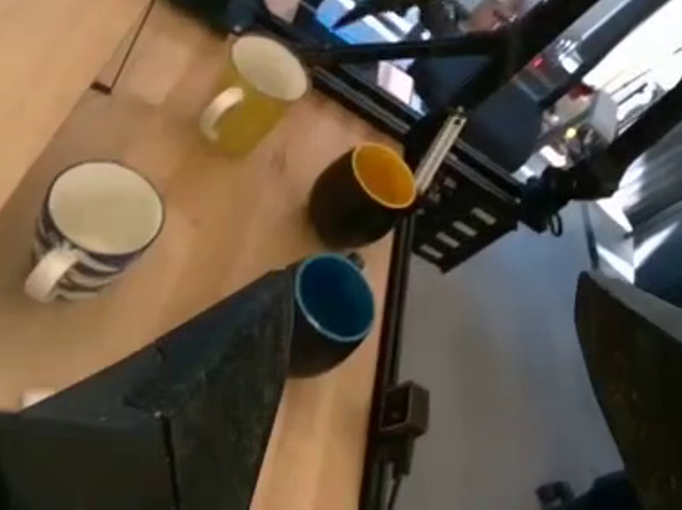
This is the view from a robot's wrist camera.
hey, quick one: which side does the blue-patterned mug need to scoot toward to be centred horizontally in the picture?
right
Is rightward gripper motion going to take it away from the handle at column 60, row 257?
yes
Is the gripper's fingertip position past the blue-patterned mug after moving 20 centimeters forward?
no
